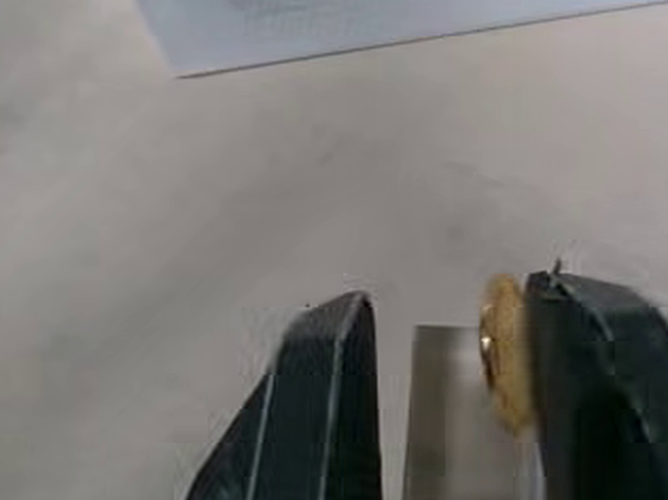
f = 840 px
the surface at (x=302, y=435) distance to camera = 0.070 metres
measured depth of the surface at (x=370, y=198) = 0.166 metres
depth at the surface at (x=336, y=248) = 0.161 metres
